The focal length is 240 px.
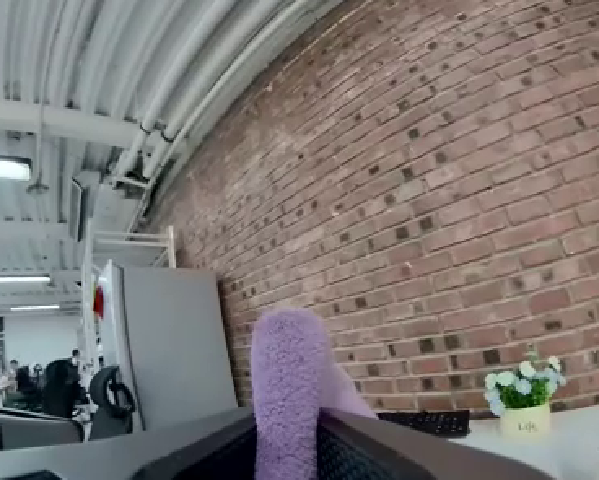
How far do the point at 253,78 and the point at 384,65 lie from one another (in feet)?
2.85

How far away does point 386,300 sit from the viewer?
0.75 meters

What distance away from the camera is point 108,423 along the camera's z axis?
1.900 feet

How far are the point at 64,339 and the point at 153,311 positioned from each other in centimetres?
460.6

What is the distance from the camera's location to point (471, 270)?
60.4 cm

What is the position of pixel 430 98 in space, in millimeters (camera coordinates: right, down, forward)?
(428, -482, 737)

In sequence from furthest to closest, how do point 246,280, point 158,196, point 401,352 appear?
1. point 158,196
2. point 246,280
3. point 401,352

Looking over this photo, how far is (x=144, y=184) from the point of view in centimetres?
189.4

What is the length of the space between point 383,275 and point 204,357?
0.91m

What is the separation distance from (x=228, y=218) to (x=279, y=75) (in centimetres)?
83.7

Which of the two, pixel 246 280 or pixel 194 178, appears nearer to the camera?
pixel 246 280

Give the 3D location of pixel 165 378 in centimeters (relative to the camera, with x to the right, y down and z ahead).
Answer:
(-58.7, 58.0, 87.0)

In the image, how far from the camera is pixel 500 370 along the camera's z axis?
0.50 meters

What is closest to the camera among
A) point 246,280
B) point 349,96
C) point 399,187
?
point 399,187

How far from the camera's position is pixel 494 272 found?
0.56 metres

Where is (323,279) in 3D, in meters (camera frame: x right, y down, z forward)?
(0.090, 0.147, 0.922)

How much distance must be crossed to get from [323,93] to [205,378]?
141.5cm

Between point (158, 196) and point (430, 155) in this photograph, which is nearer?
point (430, 155)

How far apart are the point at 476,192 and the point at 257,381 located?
77.2 cm

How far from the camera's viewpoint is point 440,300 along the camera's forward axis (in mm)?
645

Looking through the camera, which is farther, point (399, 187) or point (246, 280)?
point (246, 280)

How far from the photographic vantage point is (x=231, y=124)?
4.906 ft

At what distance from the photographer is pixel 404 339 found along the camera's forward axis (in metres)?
0.69
